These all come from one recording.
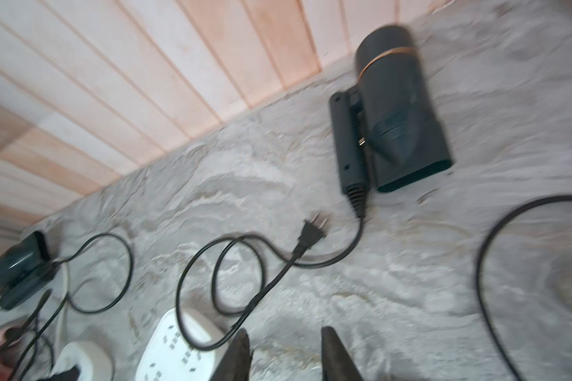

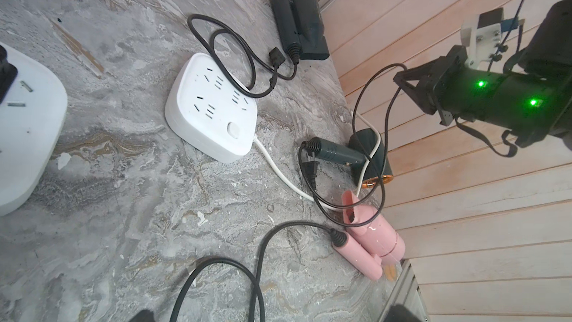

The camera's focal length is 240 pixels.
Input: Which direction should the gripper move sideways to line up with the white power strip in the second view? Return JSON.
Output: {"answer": "left"}
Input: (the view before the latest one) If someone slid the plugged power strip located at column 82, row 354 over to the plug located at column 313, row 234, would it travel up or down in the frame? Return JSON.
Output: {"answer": "up"}
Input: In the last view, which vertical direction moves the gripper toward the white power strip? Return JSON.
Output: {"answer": "up"}
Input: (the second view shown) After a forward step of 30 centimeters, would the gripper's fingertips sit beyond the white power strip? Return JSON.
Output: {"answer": true}
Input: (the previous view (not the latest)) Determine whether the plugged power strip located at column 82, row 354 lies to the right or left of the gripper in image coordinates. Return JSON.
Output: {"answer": "left"}
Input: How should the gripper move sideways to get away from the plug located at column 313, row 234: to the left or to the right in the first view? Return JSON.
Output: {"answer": "left"}
